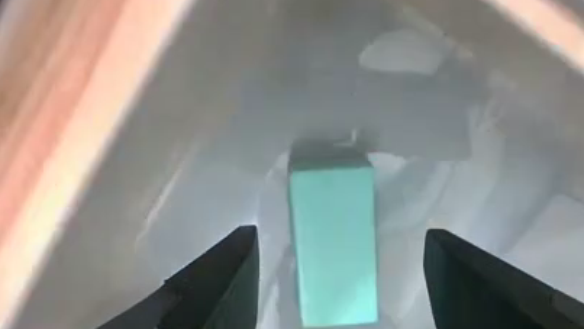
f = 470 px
How far does the camera sit from the cyan block near (332, 254), in millimetres? -> Approximately 168 millimetres.
camera to the spot at pixel (35, 51) distance pls
Use millimetres. -> Approximately 172 millimetres.
Range to the spot at pixel (409, 236), in millimetres? -> Approximately 181 millimetres.
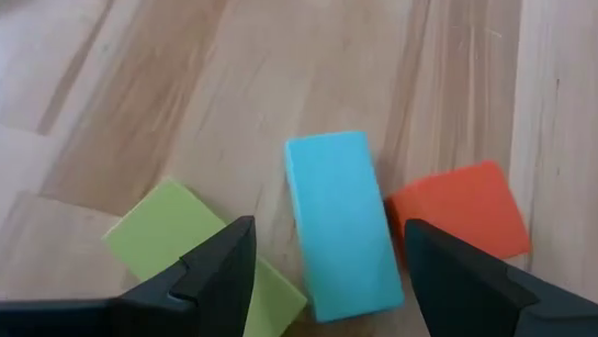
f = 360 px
How far does the camera sit from the red block near (460, 211), in millimetres? -> Approximately 107 millimetres.
camera to the green block near (169, 228) distance pls
Use millimetres. -> Approximately 113 millimetres.
Range to the blue block near (341, 221), in millimetres? -> Approximately 117 millimetres.
